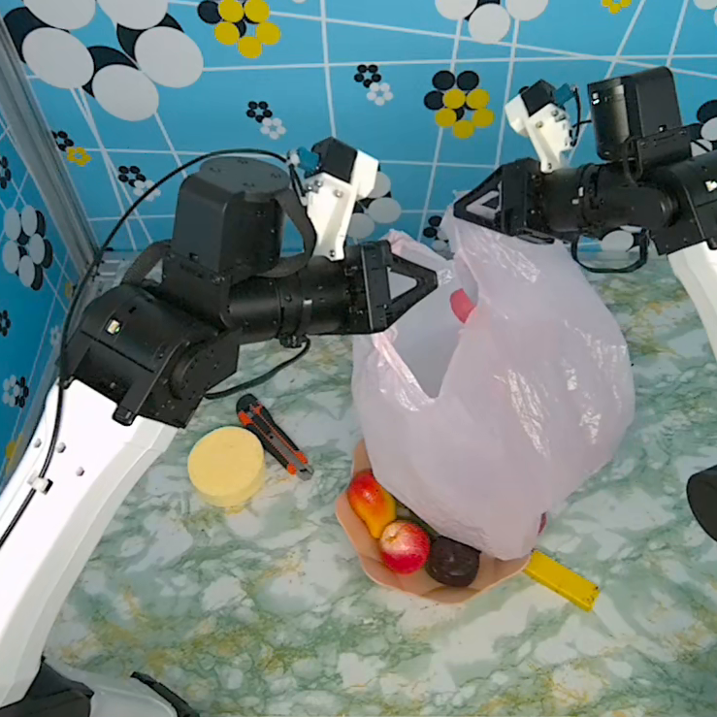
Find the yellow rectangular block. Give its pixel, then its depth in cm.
(570, 585), 86.7 cm
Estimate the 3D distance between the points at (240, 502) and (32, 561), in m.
0.57
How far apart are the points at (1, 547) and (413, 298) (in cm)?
32.9
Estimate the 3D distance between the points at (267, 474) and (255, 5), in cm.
62.3
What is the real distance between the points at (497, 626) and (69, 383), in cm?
62.9
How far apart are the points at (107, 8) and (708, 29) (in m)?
0.80
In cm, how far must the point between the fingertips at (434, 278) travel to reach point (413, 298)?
3.2
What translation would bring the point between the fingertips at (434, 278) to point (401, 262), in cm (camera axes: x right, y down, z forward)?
-2.8, -1.1, -3.2
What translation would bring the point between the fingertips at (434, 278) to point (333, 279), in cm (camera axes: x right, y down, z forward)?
-7.8, 0.6, -8.3
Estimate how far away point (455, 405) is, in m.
0.60
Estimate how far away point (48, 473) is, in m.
0.40
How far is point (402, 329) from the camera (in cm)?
57.5
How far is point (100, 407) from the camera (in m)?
0.41
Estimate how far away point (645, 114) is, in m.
0.56
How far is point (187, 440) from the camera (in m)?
1.00
